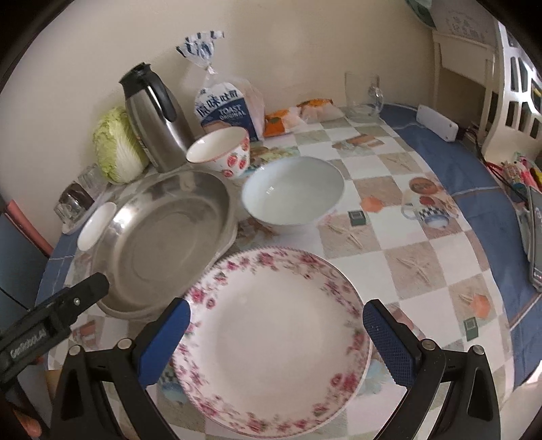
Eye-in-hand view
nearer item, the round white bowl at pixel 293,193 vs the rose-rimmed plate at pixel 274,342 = The rose-rimmed plate.
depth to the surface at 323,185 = 23.6 cm.
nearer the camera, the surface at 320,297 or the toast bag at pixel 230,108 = The surface at 320,297.
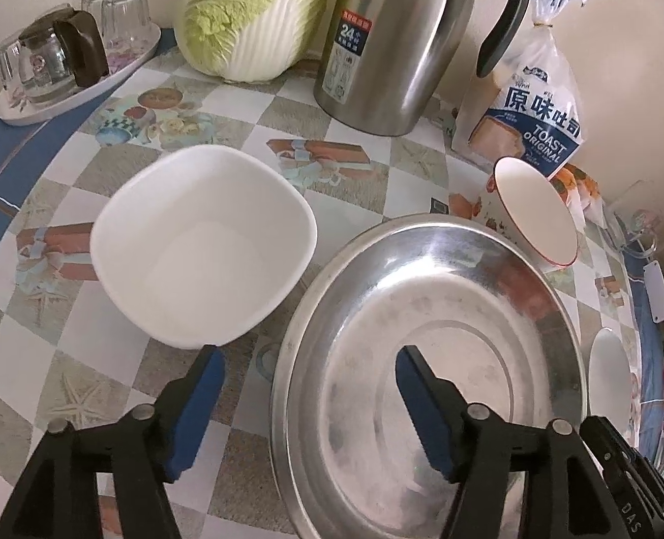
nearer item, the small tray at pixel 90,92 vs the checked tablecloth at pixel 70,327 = The checked tablecloth.
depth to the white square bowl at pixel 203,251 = 20.2 cm.
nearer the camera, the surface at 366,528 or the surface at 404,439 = The surface at 366,528.
